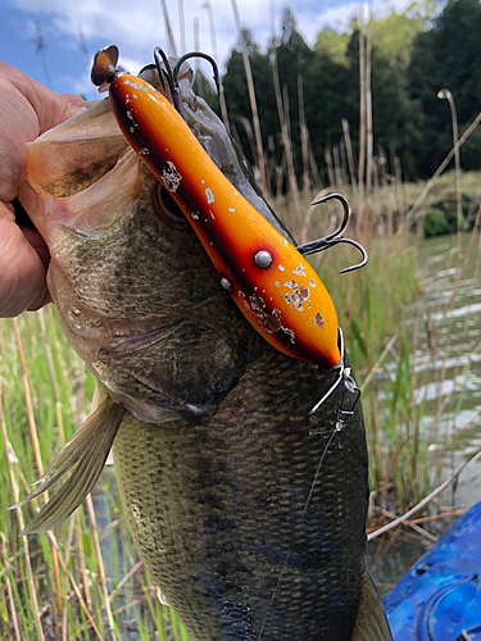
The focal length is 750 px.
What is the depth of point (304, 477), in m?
0.323
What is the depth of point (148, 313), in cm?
29.6
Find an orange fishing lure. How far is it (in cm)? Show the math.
Location: (231, 228)
Edge pixels: (105, 59), (334, 364)
Span in pixels = √((334 − 105)² + (364 − 59)²) = 381 px
Real span ≈ 12.5 cm
Depth = focal length × real span ÷ span in pixels = 750 × 12.5 ÷ 381 = 24.6 cm
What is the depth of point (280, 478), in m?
0.322
